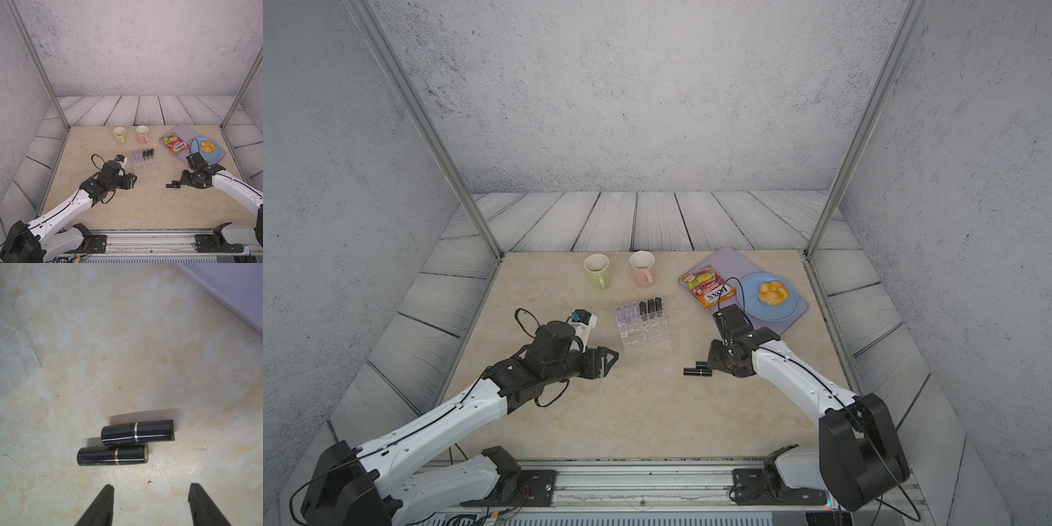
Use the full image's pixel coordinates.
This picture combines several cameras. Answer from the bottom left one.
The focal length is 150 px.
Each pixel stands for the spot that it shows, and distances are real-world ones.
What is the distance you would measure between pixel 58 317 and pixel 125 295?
8.0 centimetres

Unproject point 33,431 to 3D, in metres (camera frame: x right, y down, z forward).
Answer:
(-0.124, 0.045, 0.207)

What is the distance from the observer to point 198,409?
0.453 ft

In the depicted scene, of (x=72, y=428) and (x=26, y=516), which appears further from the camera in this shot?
(x=26, y=516)

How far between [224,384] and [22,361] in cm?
23.2

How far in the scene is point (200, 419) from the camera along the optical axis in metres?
0.14

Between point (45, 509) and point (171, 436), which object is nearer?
point (171, 436)

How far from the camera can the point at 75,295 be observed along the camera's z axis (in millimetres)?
171

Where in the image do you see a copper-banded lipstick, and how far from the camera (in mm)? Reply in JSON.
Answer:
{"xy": [112, 456], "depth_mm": 154}

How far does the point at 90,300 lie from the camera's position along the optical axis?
0.17 metres

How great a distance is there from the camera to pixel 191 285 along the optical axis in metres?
0.13

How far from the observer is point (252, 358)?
12.0cm

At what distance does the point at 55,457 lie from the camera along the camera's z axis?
200mm

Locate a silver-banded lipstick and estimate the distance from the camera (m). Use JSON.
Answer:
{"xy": [137, 432], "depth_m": 0.142}

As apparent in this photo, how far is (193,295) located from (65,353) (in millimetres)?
146

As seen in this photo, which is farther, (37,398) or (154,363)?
(37,398)

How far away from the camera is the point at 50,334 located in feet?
0.61

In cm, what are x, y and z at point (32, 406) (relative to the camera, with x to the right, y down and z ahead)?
(-12.3, 1.4, 20.4)

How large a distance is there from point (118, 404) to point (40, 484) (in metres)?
0.16
